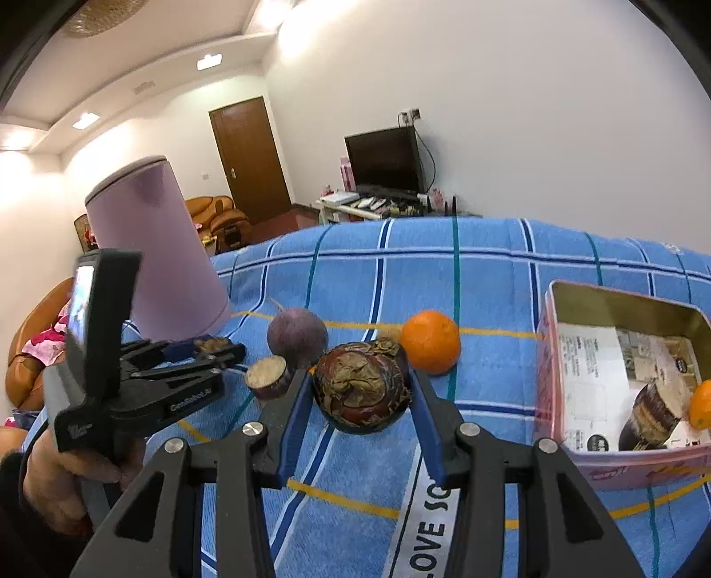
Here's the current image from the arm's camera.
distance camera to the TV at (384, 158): 1.675 m
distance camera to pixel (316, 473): 0.149 m
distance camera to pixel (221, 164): 3.428 m
